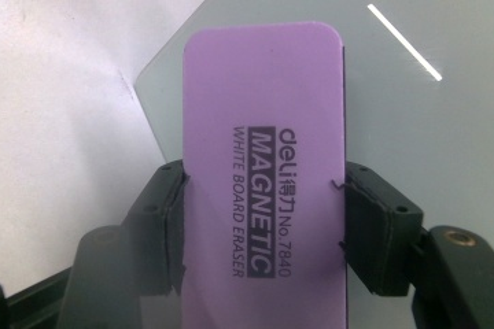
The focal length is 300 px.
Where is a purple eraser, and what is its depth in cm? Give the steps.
Position in the image: (264, 283)
Endpoints: (190, 175), (343, 175)
Apparent span = 343 - 190 = 153 px
Real span ~ 4.0 cm
Distance from the camera = focal length * real span / apparent span = 300 * 4.0 / 153 = 7.8 cm
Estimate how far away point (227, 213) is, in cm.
7.9
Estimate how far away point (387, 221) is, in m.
0.06
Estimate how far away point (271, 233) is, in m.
0.08
